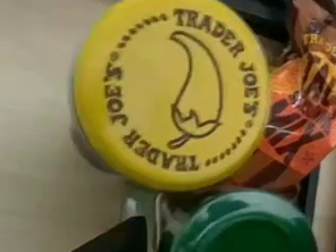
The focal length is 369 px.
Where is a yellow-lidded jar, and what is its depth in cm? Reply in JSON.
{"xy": [170, 85], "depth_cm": 8.9}
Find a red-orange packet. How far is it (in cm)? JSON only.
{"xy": [331, 75], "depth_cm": 18.7}
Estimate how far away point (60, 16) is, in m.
0.176
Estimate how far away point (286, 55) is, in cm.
20.6
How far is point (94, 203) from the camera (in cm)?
18.4
